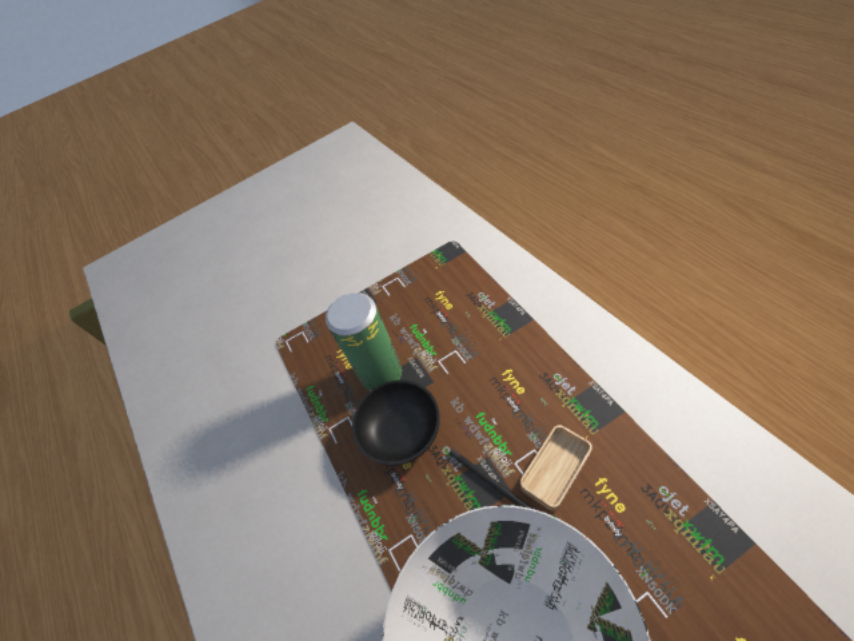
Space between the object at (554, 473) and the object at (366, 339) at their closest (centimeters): 18.1
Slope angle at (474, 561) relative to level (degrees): 52
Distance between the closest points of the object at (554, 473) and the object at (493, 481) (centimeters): 0.8
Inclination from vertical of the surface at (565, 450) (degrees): 90
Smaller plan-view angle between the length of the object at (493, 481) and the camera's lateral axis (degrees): 40
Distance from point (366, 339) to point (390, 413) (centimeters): 11.3
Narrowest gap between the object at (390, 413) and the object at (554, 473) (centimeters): 9.5
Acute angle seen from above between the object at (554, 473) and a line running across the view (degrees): 52
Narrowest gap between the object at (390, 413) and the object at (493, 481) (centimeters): 2.2
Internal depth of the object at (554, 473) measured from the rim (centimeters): 1.4
